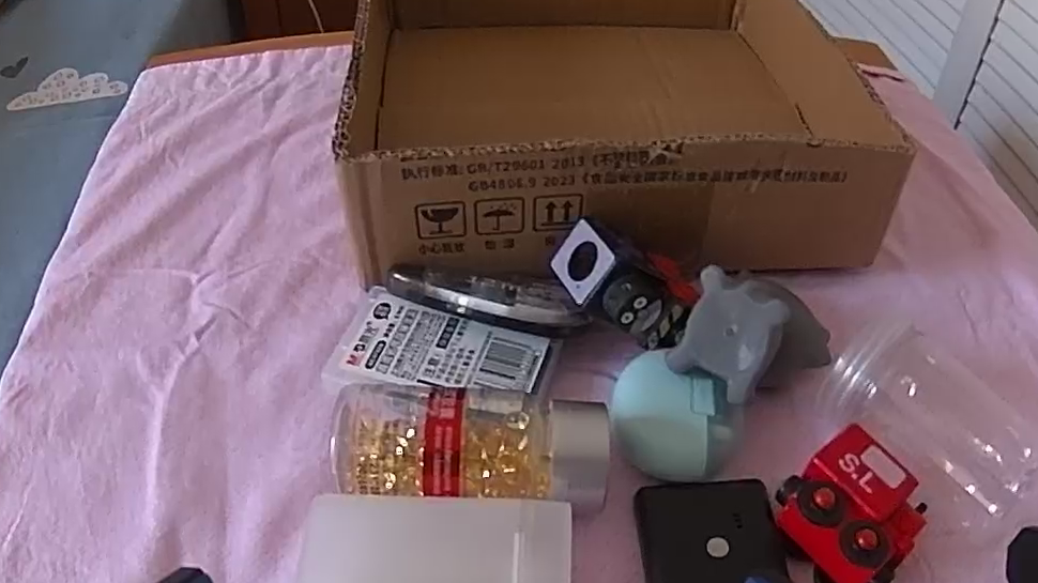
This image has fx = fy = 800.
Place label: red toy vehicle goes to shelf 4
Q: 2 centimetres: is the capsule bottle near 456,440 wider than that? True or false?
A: True.
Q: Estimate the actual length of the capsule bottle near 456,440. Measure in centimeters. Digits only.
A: 9.0
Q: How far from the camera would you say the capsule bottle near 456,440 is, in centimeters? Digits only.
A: 25.7
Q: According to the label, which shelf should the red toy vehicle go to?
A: It should go to shelf 4.
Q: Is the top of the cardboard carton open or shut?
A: The top of the carton is open.
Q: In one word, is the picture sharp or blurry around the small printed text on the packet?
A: Blurry
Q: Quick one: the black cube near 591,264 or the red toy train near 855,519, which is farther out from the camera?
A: black cube
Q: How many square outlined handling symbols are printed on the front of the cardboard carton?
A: Three symbols
